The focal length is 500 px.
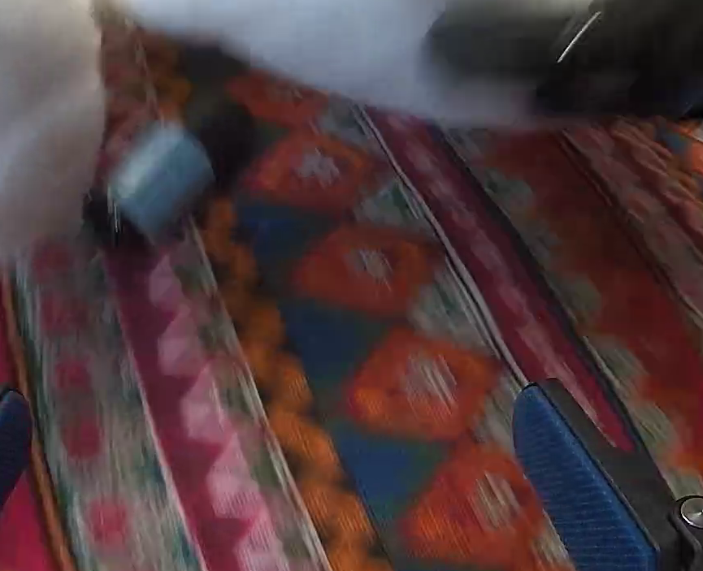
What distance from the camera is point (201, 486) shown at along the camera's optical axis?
152mm

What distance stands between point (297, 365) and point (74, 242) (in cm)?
9.9

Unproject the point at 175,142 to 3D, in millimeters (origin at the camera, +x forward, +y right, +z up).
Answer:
(153, -57, 46)

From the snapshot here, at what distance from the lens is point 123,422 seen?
0.154 meters

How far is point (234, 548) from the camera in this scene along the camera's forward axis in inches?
5.69

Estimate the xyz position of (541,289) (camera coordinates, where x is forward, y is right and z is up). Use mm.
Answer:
(217, 86, -4)

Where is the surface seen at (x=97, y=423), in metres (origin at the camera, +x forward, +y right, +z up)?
(0.151, -0.083, -0.050)

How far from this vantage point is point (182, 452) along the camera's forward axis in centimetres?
15.5

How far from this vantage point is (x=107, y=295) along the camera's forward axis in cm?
17.2

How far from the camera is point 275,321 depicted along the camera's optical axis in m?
0.186

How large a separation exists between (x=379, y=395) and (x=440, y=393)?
0.024 meters

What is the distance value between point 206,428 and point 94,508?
0.047 metres

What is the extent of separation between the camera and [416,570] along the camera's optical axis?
15.4cm

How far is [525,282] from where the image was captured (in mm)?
218

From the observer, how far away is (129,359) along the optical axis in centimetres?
16.4

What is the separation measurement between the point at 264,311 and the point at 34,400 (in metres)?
0.091

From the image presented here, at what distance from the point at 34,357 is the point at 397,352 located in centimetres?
13.4

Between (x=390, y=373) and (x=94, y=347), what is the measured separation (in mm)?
108
